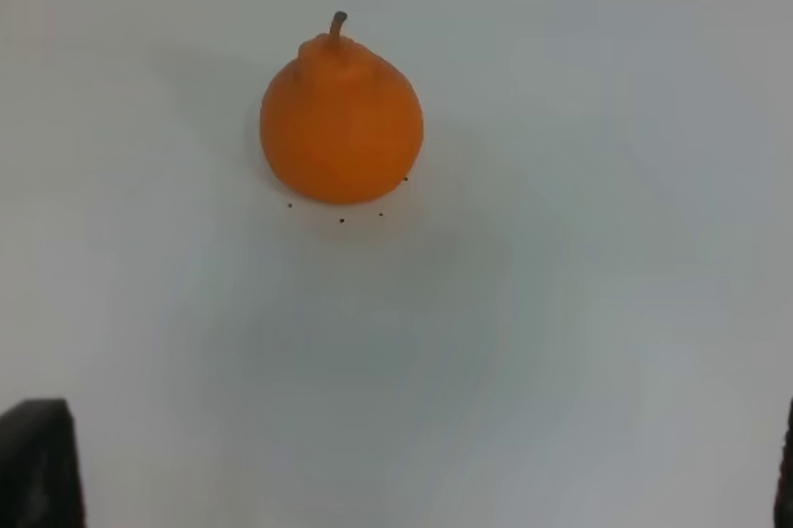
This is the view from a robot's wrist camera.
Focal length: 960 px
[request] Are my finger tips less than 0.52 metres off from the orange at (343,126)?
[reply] Yes
